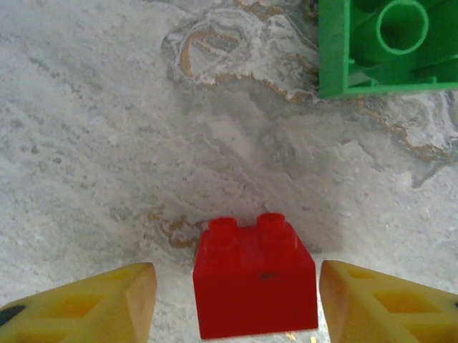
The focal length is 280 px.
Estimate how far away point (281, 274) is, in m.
0.070
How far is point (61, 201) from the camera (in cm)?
9.9
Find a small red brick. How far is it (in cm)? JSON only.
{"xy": [255, 275], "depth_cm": 7.0}
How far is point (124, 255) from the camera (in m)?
0.102
